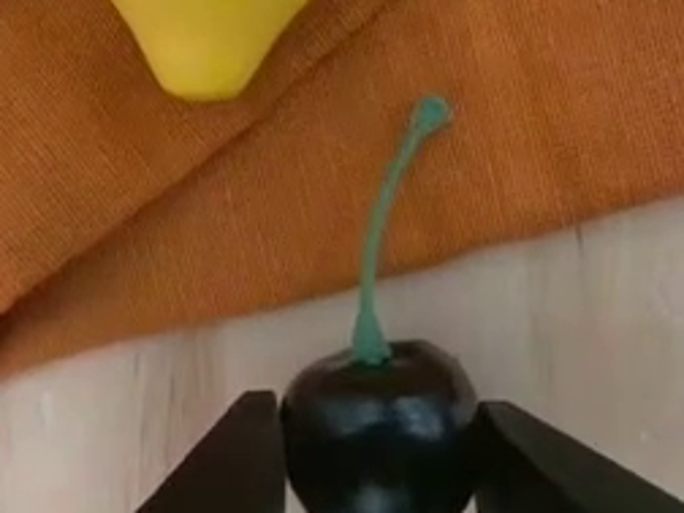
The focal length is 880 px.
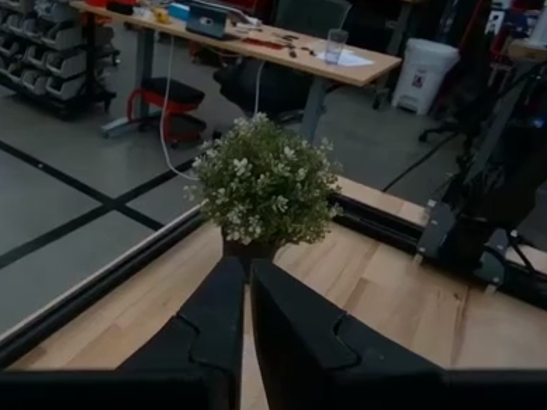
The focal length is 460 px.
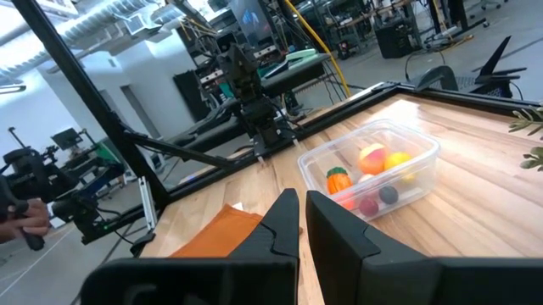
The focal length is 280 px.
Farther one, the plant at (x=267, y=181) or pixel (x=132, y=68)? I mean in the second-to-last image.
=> pixel (x=132, y=68)
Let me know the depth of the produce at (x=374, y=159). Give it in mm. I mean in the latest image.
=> approx. 430mm
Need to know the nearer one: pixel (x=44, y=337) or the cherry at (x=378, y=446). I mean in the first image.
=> the cherry at (x=378, y=446)
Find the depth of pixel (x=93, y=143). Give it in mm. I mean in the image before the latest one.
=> approx. 2933mm
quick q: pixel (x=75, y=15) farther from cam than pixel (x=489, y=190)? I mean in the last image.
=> yes
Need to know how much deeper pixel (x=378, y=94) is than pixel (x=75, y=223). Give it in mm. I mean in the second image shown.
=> approx. 2685mm
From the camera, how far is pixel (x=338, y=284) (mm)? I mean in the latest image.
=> approx. 69mm
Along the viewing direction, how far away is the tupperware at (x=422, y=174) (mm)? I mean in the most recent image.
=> approx. 343mm
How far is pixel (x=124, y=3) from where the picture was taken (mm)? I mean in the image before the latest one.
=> approx. 2770mm
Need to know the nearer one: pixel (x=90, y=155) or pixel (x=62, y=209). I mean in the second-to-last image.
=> pixel (x=62, y=209)
